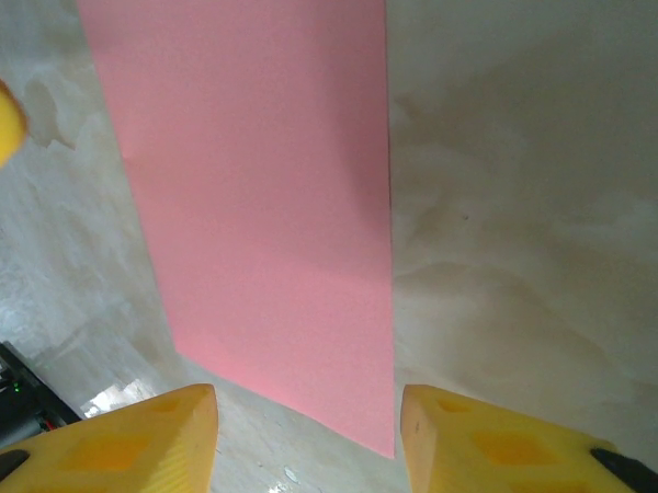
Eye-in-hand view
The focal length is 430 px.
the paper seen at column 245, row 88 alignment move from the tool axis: Left 0.6 in / up 2.4 in
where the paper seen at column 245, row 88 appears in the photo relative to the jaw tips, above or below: Above
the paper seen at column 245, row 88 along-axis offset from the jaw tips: 1.5 in
